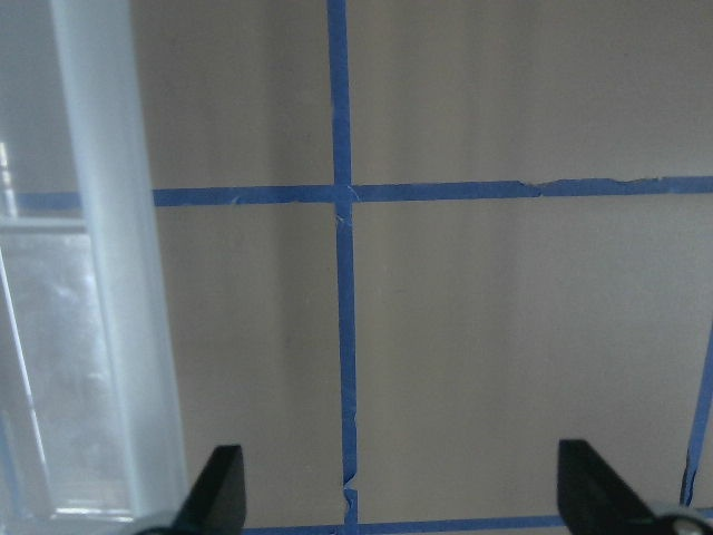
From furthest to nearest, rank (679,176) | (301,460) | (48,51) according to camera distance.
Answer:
(301,460) → (679,176) → (48,51)

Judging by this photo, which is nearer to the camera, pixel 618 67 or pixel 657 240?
pixel 618 67

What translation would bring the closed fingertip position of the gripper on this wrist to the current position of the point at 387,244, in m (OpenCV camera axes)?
(0.005, -0.071, 0.151)

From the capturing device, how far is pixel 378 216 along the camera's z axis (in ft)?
1.006

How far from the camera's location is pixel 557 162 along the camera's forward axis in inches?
11.86

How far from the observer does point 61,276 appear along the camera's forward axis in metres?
0.309

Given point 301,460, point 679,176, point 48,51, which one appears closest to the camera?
point 48,51

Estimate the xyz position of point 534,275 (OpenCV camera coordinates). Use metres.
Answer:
(0.108, 0.005, 0.321)

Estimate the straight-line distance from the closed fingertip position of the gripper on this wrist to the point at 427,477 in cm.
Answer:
22.2

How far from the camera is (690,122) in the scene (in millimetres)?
297

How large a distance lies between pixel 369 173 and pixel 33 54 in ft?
0.624

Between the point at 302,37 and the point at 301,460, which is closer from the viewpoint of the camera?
the point at 302,37

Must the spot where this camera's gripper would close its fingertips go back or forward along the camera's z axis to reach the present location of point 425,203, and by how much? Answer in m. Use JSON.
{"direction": "forward", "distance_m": 0.145}

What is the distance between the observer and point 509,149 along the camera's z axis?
29.8cm

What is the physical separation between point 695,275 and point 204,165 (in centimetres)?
30.8

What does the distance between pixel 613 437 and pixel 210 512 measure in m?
0.327

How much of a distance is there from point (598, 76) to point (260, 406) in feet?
0.934

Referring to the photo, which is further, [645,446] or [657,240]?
[645,446]

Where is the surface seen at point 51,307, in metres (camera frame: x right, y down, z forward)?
(-0.187, 0.024, 0.314)

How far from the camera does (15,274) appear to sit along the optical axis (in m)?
0.308

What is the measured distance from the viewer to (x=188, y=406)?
33.8 cm

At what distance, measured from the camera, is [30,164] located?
0.290 m

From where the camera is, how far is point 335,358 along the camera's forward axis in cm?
33.2

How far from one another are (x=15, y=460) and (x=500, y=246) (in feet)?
1.142

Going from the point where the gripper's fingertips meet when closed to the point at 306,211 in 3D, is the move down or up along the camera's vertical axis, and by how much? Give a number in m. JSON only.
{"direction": "up", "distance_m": 0.091}

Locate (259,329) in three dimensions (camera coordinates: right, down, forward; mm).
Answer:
(-62, 39, 324)

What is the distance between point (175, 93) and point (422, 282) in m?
0.178
